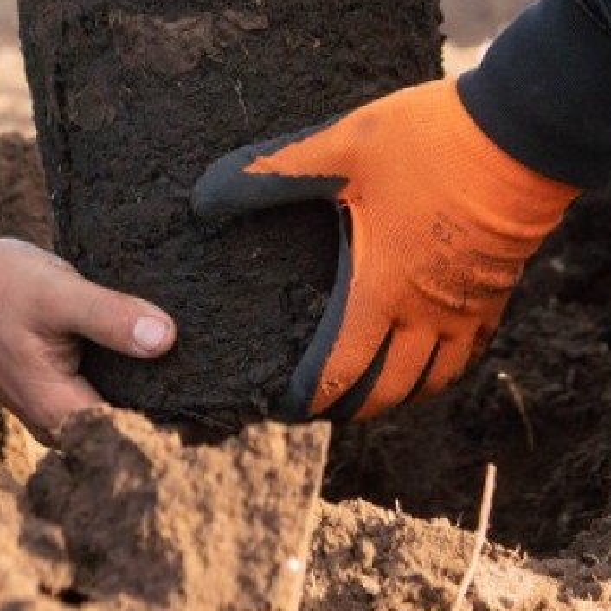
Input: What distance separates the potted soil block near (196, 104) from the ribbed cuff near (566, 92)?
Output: approximately 17.1 cm
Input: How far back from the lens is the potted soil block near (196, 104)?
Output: approximately 113.5 cm
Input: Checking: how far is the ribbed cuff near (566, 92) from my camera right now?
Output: approximately 107.4 cm
